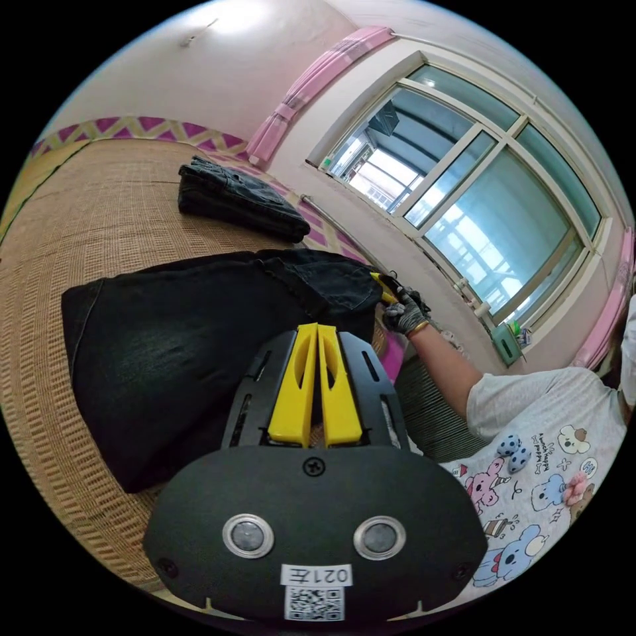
In camera coordinates, the surface at (308,199) has a depth of 5.0ft.
From where the picture was taken, the surface at (387,218) is about 4.4ft away.
The distance from the camera to the surface at (368,430) is 0.2ft.
Looking through the camera, the surface at (360,216) is about 4.6ft away.
